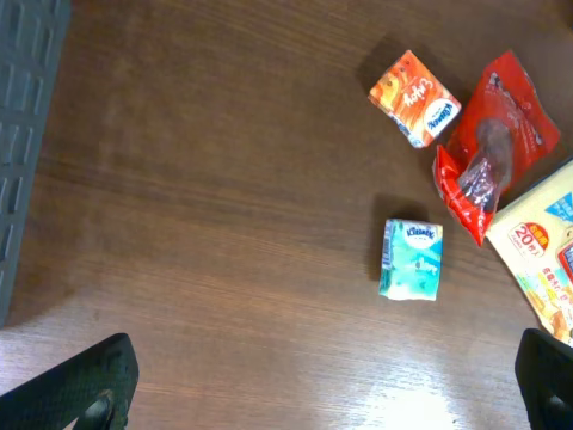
side offset from the gripper to the red bag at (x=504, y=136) = Right 0.166 meters.
hand move to the grey basket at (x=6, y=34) = Left 0.197 meters, up 0.069 meters, forward 0.189 meters.
distance from fingertips to the orange packet at (x=408, y=94) = 0.302 meters.
the barcode lateral displacement from the jaws = Right 0.059 meters.
